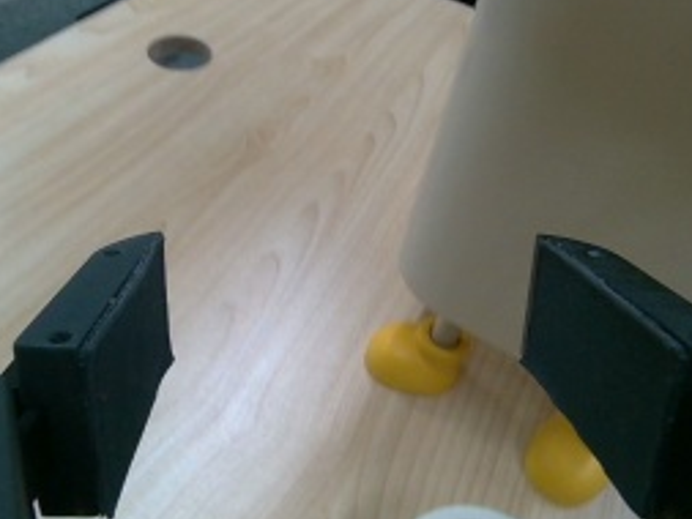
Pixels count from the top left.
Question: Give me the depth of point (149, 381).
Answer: around 3.4 in

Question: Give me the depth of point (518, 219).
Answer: around 7.6 in

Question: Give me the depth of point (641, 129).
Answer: around 6.3 in

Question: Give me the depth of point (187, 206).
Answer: around 13.6 in

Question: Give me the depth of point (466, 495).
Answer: around 10.6 in

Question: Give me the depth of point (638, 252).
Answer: around 7.2 in

